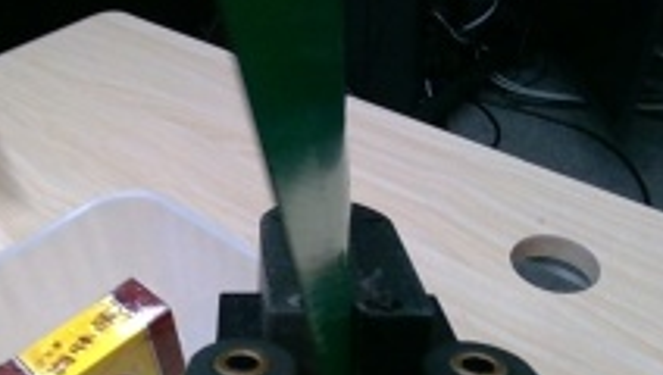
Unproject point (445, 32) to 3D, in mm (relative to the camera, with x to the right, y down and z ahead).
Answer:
(256, -354, 1603)

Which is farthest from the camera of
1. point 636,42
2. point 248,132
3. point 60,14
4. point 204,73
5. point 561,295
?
point 636,42

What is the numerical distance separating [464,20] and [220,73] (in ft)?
3.796

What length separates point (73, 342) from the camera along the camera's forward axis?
8.15 inches

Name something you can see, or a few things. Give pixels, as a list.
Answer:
- packet [279,32]

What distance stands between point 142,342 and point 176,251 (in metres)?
0.117

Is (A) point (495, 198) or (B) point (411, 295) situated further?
(A) point (495, 198)

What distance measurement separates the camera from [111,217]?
1.065 ft

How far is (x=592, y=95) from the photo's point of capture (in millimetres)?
1652

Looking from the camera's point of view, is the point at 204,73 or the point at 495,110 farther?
the point at 495,110

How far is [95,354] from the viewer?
20.3 cm

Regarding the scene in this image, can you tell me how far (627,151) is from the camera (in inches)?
63.90

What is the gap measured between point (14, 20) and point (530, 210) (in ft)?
2.904

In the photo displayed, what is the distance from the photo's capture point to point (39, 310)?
312 millimetres

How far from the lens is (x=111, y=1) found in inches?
45.89

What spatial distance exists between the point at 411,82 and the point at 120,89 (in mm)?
1026

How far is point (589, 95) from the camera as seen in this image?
65.56 inches

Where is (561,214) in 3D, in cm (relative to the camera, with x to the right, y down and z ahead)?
(14.5, 1.7, 45.2)
